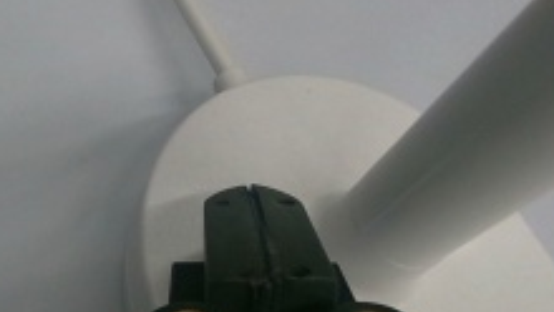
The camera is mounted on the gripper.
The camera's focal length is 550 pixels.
sensor-to-surface at 56,39 distance: 165 mm.
sensor-to-surface at 404,252 distance: 106 mm.
sensor-to-surface at 494,174 distance: 86 mm.
sensor-to-surface at 381,215 distance: 103 mm.
sensor-to-surface at 431,86 distance: 216 mm.
sensor-to-surface at 394,26 distance: 226 mm.
the surface at 124,8 camera distance: 182 mm.
distance the surface at 56,39 to the surface at 394,26: 129 mm.
